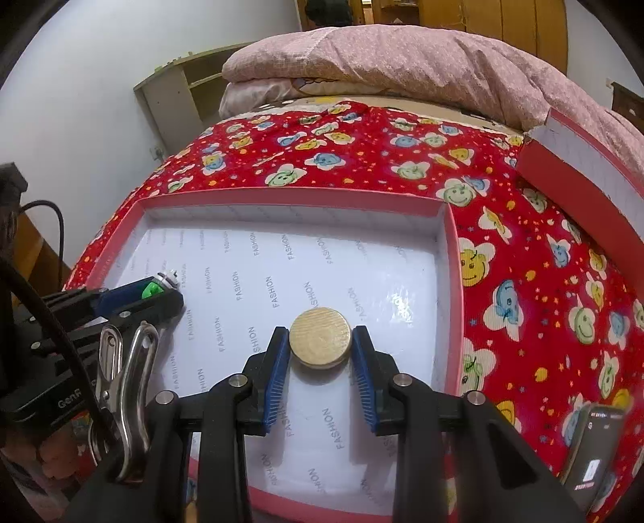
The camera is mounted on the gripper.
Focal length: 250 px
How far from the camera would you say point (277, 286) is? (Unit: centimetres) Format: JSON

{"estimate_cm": 15.5}

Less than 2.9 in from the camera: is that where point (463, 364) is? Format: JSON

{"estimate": false}

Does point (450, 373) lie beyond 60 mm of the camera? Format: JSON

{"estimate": true}

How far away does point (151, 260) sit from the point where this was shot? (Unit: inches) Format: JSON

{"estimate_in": 7.5}

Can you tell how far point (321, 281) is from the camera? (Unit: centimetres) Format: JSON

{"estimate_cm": 15.2}

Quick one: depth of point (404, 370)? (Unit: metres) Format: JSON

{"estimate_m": 0.117}

